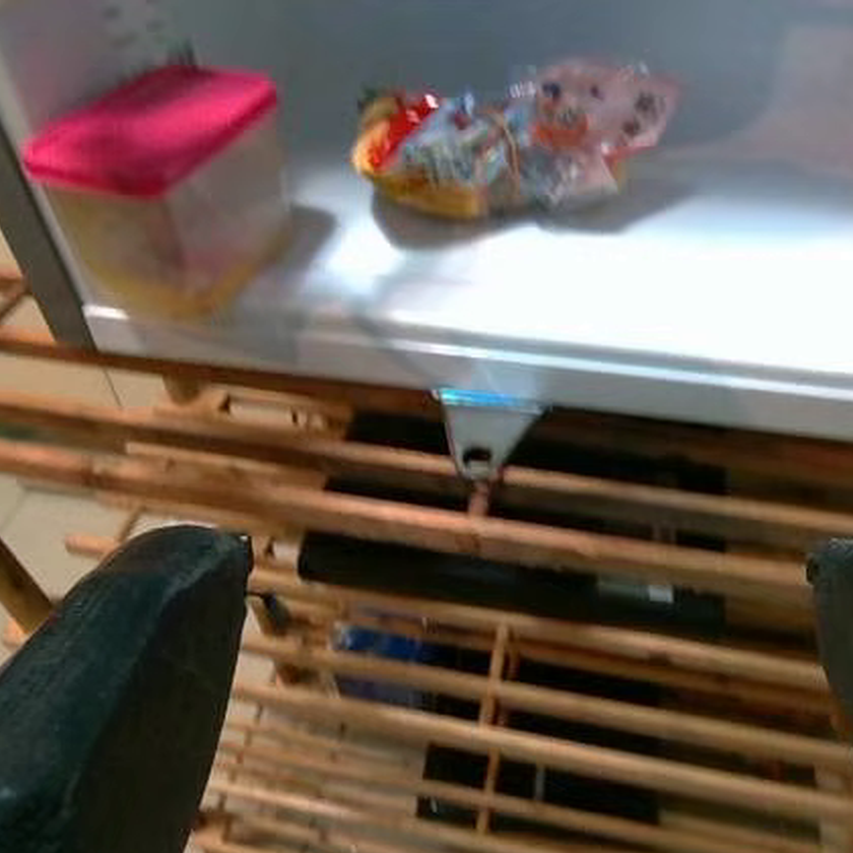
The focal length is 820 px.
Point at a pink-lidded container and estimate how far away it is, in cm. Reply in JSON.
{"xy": [161, 177], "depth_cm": 28.9}
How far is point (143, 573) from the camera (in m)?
0.076
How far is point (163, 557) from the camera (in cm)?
8.0
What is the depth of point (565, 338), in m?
0.322
